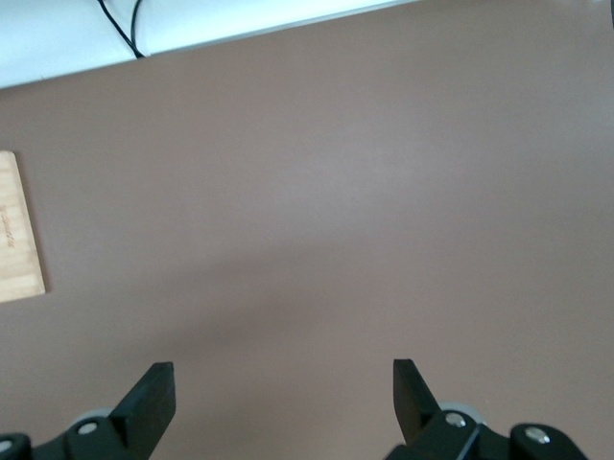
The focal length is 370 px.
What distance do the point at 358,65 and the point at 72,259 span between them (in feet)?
1.89

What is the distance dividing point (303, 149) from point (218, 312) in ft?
1.02

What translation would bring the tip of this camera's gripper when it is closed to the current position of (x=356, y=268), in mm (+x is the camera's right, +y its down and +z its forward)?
(90, 4, 467)

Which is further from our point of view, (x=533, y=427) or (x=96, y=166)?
(x=96, y=166)

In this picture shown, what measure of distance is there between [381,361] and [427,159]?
0.35 metres

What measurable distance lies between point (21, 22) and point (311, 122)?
48.9 cm

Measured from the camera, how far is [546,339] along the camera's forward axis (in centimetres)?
64.5

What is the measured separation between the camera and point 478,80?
61.7 cm

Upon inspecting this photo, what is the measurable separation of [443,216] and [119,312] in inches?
22.60

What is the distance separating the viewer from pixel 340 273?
0.63 meters

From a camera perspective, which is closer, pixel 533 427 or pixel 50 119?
pixel 533 427

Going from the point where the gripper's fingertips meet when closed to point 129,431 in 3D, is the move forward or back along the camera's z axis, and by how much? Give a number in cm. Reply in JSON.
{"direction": "back", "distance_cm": 5.0}

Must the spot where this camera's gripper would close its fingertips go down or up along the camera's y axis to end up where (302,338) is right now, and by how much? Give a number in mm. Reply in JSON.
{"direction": "down", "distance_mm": 124}

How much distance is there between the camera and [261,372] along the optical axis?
25.06 inches

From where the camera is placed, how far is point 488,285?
0.64 metres

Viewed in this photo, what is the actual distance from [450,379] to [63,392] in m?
0.67

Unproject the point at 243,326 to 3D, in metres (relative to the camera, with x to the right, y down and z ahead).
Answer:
(-0.113, 0.162, 0.632)

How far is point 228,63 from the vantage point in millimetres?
607

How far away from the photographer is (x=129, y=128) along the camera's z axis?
1.998 ft

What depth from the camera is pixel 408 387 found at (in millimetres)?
125

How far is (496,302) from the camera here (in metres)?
0.64

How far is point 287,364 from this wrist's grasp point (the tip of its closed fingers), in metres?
0.50

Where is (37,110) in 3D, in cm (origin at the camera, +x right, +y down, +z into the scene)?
(-44.6, -19.9, 60.4)

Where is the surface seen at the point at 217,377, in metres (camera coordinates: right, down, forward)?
(-0.158, 0.250, 0.635)
